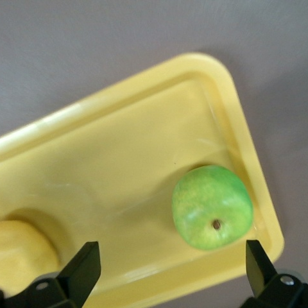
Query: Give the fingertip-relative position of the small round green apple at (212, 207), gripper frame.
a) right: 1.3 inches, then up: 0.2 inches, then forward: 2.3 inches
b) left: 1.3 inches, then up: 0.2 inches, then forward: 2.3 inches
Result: a
